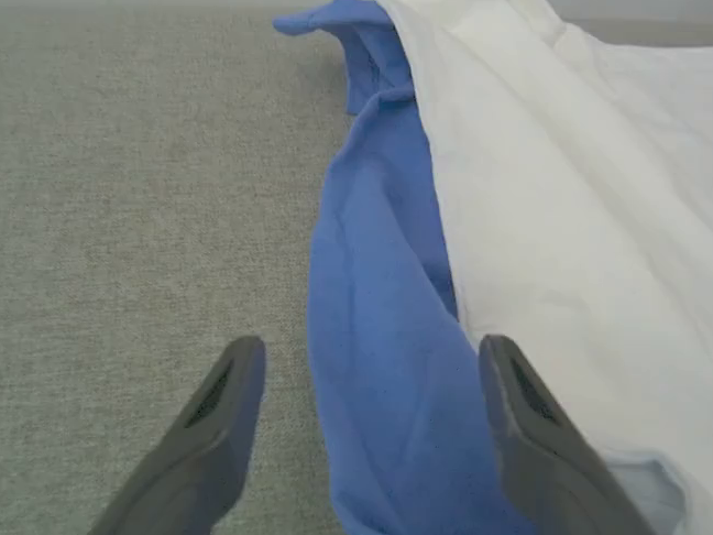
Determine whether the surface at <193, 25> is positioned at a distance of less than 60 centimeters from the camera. yes
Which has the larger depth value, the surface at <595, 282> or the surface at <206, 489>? the surface at <595, 282>
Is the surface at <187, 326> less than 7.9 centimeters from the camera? no
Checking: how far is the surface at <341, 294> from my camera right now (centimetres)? about 16.0 centimeters
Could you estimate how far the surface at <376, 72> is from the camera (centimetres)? about 23.1 centimeters
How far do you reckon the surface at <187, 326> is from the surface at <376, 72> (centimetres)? about 13.3 centimeters
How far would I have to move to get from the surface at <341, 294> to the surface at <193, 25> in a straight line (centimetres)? about 19.7 centimeters
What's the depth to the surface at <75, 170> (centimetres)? about 20.8 centimeters
